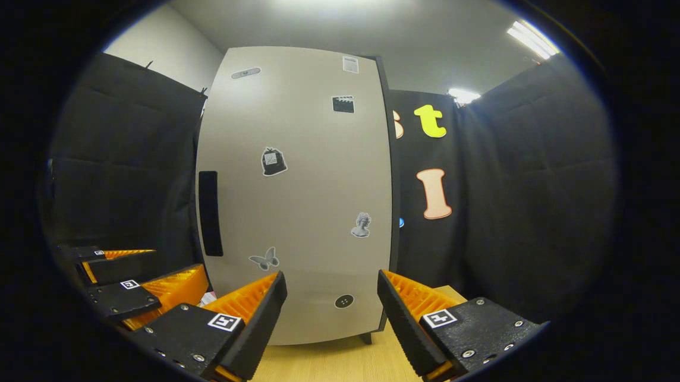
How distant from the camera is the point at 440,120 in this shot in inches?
41.60

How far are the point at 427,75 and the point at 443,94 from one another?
21.0 centimetres

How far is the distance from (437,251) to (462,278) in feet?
0.953

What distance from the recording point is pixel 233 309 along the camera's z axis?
7.8 cm

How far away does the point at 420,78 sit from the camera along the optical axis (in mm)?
1137

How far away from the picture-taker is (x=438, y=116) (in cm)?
106.8

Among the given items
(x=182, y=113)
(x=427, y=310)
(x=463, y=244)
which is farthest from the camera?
(x=463, y=244)

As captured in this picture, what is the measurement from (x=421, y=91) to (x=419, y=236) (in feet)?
3.869

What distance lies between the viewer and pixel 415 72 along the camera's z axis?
1121 millimetres

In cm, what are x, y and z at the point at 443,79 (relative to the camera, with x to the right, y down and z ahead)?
(81.8, -96.6, 106.3)

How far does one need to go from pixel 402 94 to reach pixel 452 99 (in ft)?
1.382

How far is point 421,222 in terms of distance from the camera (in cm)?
88.9

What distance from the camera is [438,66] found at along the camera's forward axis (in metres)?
1.000

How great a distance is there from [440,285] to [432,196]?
0.563m

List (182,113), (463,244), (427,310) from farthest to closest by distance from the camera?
(463,244) → (182,113) → (427,310)

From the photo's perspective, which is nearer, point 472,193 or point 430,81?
point 472,193

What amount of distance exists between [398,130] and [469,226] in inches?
29.74

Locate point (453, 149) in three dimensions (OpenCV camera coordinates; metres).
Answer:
(0.705, -0.286, 0.993)

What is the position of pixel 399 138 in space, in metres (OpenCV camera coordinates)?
(0.351, -0.347, 1.030)

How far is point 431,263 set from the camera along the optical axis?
0.834 meters

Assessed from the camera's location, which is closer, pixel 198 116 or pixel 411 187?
pixel 198 116

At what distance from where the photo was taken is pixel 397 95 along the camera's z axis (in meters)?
1.123

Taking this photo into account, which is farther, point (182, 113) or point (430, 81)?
point (430, 81)
